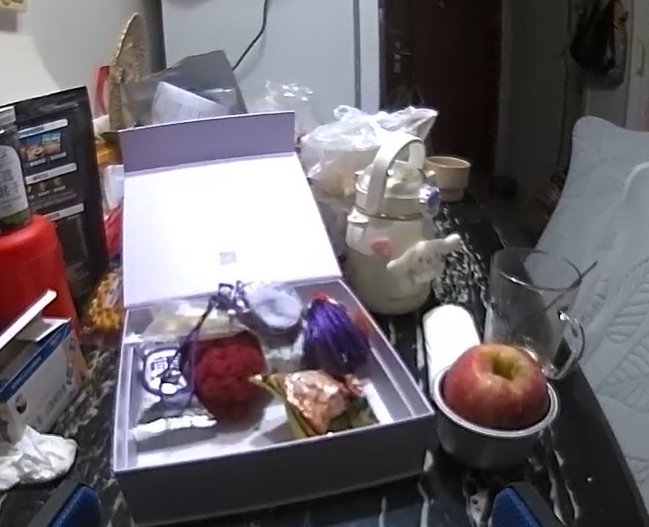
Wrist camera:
- camera to pixel [111, 29] distance pls
[centimetres] Answer in JSON.
- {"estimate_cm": 99.8}
- Give the depth of the red knitted ball at [229, 370] relative to the camera. [centimetres] Answer in JSON.
- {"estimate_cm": 38.9}
- Can you tell how much farther the camera is from pixel [458, 41] than from the pale lilac pouch at [270, 303], in centimetres? Answer in JSON.
- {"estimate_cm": 313.9}
- Is the gold-wrapped pyramid sachet at [320, 397] farther from the camera than the open lilac gift box at [274, 475]? Answer in JSON.
- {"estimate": true}
- If you measured from the camera, would the purple tassel at [335, 336] or the steel bowl at [488, 446] be closer? Answer in JSON.
- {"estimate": "steel bowl"}
- Please compute the straight-line distance between pixel [61, 55] and the purple tassel at [335, 336]. [centimetres] Answer in JSON.
- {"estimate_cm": 78.8}
- Distance of the white kettle at [394, 242] from the lens, in centimetres? Answer in JSON.
- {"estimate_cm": 51.7}
- Ranking pixel [504, 408] and pixel [484, 34] by distance from the camera, which comes out farther? Answer in JSON.
- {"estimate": "pixel [484, 34]"}
